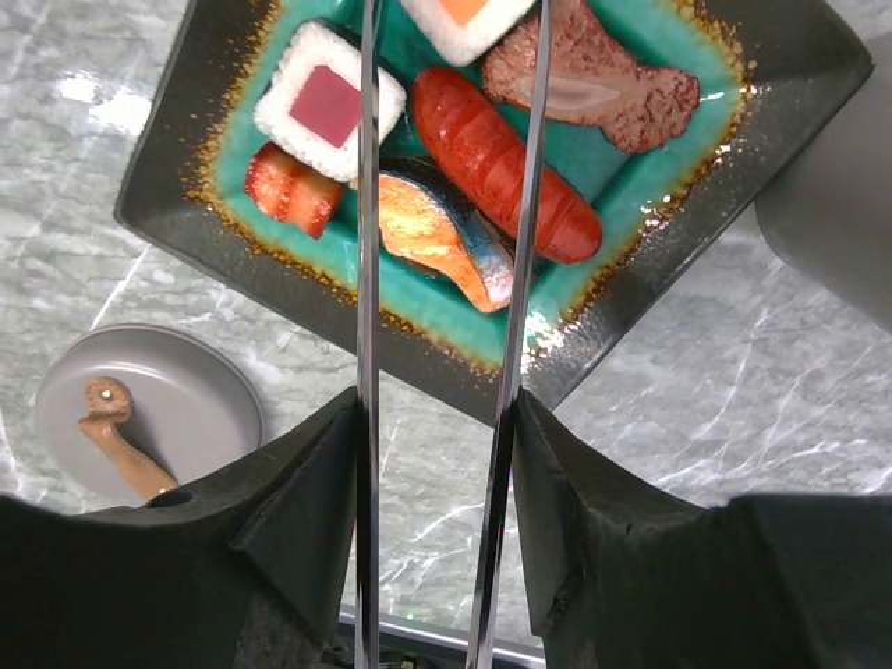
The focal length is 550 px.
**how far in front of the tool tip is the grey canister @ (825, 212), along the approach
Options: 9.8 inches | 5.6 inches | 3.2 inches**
3.2 inches

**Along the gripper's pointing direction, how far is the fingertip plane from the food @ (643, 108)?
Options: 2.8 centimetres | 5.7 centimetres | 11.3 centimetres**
11.3 centimetres

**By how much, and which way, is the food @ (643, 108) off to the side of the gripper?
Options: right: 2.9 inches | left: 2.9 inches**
right: 2.9 inches

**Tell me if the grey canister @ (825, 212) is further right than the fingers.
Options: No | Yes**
Yes

